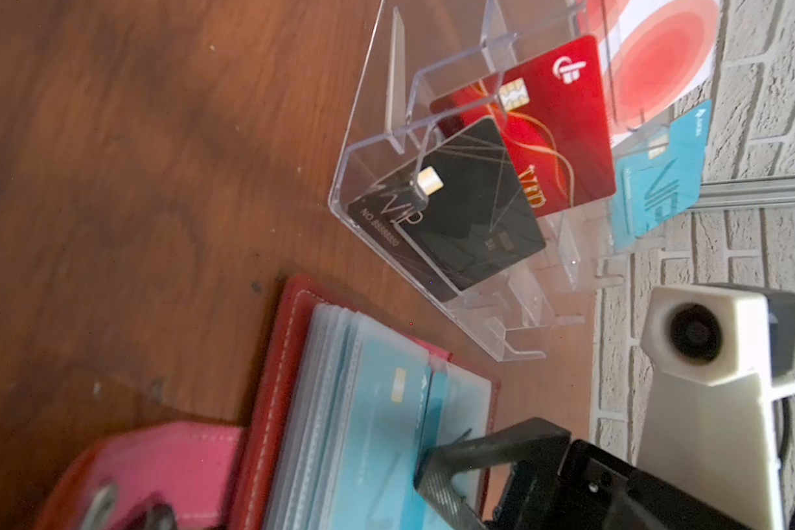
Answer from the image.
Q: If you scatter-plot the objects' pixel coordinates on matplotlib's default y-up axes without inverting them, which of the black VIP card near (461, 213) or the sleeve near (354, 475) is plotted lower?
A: the black VIP card
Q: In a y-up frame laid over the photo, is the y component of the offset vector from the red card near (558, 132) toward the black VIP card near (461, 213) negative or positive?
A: negative
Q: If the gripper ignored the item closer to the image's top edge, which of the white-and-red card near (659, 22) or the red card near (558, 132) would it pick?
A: the red card
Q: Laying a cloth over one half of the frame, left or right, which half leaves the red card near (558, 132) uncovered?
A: left
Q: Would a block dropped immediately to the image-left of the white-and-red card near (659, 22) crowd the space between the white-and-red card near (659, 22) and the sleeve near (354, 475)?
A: yes
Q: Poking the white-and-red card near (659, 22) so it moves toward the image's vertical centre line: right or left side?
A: right
